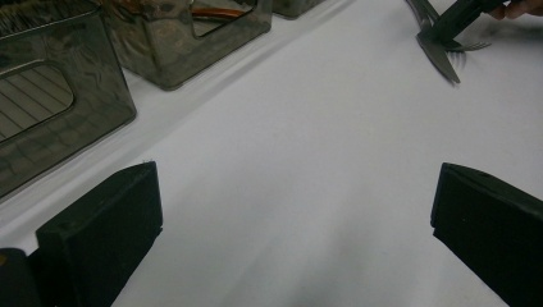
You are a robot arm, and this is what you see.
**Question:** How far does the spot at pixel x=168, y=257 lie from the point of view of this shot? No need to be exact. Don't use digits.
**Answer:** One hundred forty-three millimetres.

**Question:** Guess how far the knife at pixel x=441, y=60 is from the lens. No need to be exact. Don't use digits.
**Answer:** Two hundred seventy-seven millimetres.

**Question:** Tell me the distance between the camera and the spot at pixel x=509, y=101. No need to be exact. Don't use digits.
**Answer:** Two hundred forty-four millimetres.

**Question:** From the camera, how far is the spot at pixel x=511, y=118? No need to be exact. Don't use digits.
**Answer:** Two hundred twenty-eight millimetres.

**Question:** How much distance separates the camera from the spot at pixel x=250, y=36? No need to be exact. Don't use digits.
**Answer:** Two hundred seventy-nine millimetres.

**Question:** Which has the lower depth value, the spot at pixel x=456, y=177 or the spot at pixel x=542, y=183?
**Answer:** The spot at pixel x=456, y=177.

